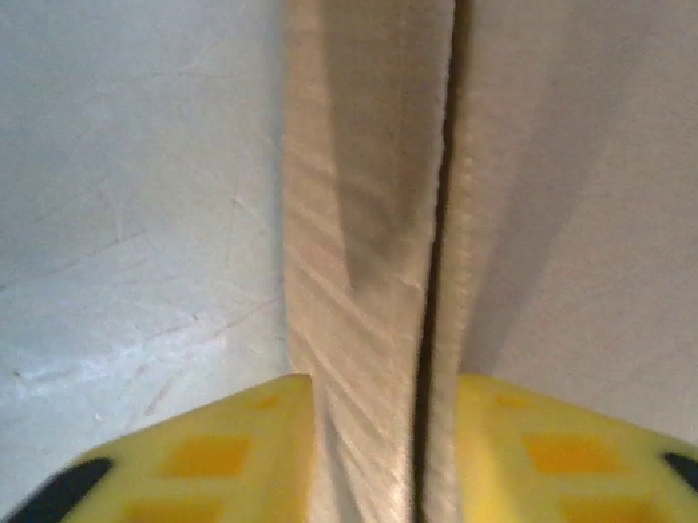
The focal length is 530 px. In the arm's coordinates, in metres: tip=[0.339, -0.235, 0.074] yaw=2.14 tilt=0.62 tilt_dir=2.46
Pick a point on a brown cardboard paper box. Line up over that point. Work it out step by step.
Brown cardboard paper box: at (602, 149)
Where the gripper would land: (312, 335)
Gap right in the image ≈ 0.117 m
Gap up in the image ≈ 0.029 m
Image right, in the arm's axes = (cos(yaw), sin(yaw)) = (cos(2.14), sin(2.14)) = (-0.539, 0.842)
Image up, in the arm's axes = (-sin(yaw), cos(yaw)) = (-0.842, -0.539)
Move = gap right * image right + gap up * image up = 0.117 * (-0.539, 0.842) + 0.029 * (-0.842, -0.539) = (-0.087, 0.083) m
Target = tip + move = (0.339, -0.235) + (-0.087, 0.083) = (0.252, -0.152) m
Distance to move = sqrt((-0.087)^2 + 0.083^2) = 0.120 m
Already lined up (within 0.02 m)? 0.120 >= 0.02, so no
